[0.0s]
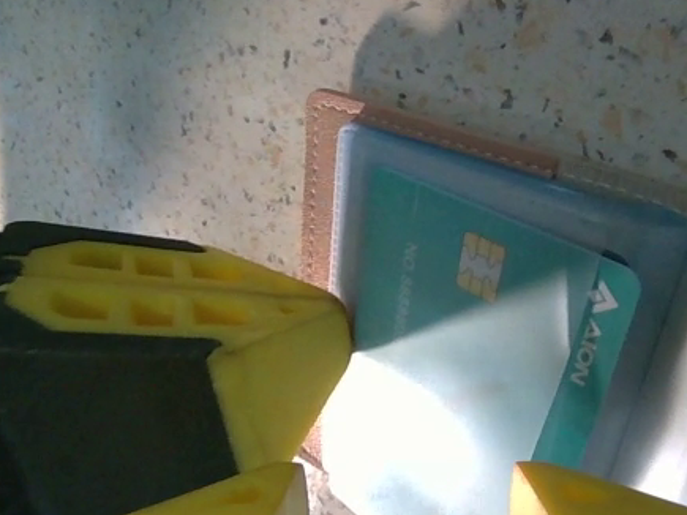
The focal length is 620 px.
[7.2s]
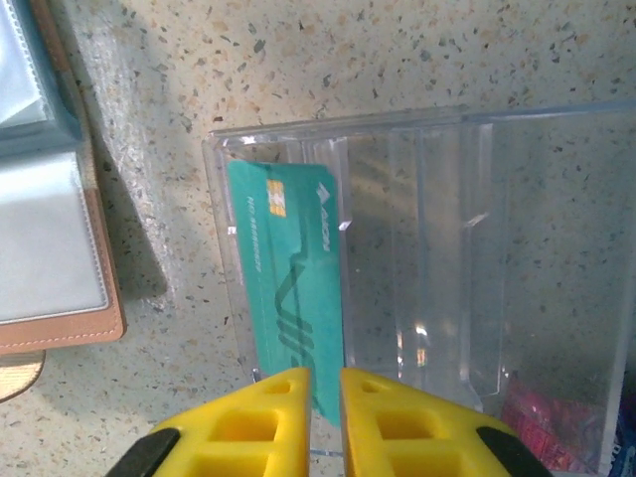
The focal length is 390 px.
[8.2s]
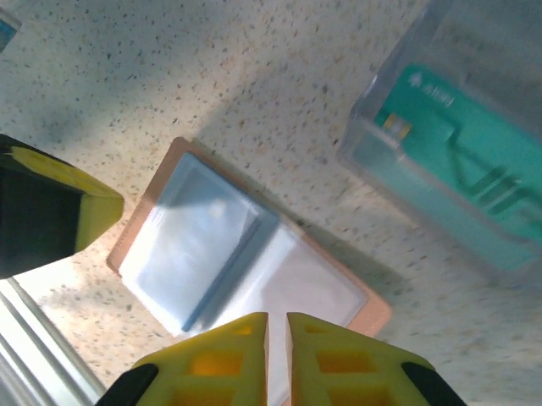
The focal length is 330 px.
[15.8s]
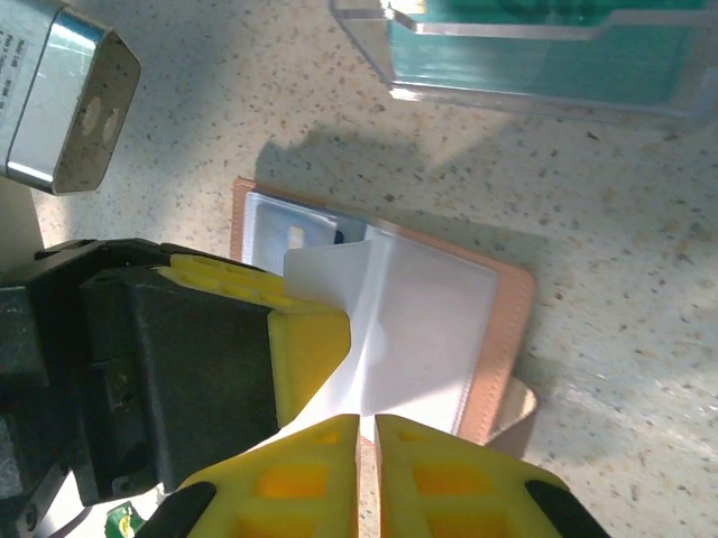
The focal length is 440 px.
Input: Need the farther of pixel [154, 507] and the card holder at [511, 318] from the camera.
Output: Pixel [154, 507]
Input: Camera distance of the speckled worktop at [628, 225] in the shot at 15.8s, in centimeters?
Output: 13.9cm
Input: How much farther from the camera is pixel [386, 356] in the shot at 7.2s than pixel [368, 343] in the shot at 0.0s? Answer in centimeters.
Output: 3.6cm
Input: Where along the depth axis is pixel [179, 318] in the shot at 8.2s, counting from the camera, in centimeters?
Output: 19.8cm
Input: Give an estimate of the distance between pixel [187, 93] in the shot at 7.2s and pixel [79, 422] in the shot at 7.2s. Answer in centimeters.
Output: 16.5cm
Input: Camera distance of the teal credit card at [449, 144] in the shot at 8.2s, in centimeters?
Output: 13.0cm
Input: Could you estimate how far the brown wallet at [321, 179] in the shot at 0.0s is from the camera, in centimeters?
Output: 14.9cm
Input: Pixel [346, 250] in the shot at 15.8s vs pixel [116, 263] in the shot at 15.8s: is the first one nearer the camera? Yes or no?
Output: No
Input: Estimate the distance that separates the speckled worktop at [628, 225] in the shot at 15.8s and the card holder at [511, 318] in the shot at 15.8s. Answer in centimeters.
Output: 4.8cm
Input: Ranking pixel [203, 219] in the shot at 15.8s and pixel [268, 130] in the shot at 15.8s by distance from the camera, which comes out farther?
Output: Pixel [203, 219] in the shot at 15.8s
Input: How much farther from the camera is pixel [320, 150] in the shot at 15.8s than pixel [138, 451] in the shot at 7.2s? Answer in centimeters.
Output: 14.4cm
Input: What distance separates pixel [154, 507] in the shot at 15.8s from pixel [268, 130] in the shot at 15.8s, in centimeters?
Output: 31.5cm
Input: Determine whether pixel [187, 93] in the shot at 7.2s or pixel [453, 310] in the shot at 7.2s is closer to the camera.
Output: Pixel [187, 93] in the shot at 7.2s
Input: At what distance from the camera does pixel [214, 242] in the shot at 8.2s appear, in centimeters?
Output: 18.9cm
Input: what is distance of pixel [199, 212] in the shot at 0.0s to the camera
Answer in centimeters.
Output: 19.2cm
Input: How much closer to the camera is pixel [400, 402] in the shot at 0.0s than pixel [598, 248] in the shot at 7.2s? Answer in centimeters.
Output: 2.0cm
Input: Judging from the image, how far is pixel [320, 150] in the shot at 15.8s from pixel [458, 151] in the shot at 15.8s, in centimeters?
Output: 6.7cm
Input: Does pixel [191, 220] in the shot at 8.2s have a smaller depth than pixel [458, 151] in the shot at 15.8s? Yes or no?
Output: No
